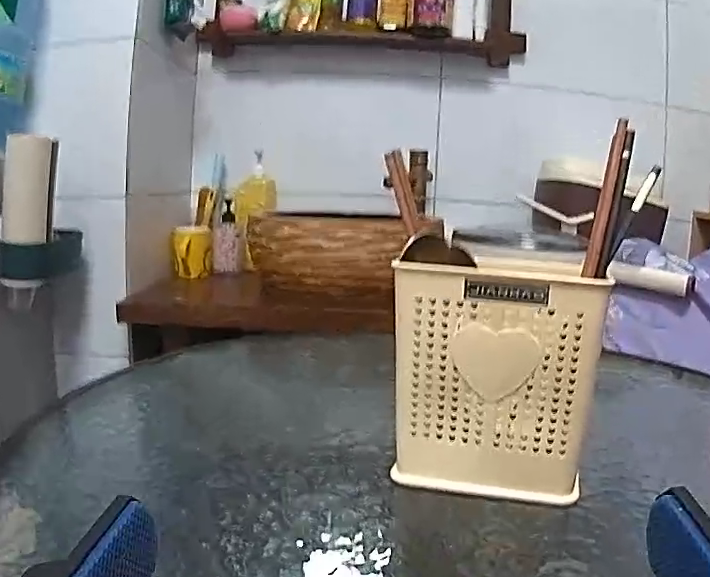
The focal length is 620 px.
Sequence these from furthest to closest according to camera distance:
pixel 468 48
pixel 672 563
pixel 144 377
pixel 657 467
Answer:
pixel 468 48 → pixel 144 377 → pixel 657 467 → pixel 672 563

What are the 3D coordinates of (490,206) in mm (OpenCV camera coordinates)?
(328, -202, 1463)

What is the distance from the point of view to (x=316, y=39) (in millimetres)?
1345

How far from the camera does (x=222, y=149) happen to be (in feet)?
4.782

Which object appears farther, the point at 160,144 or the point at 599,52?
the point at 599,52

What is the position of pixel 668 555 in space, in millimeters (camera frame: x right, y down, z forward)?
(58, 49, 95)

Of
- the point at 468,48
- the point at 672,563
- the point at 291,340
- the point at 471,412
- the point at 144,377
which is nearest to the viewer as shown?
the point at 672,563

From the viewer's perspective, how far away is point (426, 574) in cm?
31.3

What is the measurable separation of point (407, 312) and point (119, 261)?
2.777 ft

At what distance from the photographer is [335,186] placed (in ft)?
4.807

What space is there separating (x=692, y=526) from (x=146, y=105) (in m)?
1.216

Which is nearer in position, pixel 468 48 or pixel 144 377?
pixel 144 377

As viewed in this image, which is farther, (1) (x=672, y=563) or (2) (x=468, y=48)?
(2) (x=468, y=48)

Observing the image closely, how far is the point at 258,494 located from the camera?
1.315 ft

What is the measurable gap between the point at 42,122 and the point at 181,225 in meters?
0.439

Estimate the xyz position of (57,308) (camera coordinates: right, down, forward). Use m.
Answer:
(-0.588, 0.033, 1.111)

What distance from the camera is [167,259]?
1.312 metres

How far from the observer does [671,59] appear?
1383 mm

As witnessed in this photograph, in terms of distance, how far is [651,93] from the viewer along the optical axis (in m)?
1.402

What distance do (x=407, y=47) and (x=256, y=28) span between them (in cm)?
36.0

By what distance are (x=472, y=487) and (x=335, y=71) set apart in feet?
4.018

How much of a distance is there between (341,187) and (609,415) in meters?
1.016

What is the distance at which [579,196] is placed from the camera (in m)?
1.211
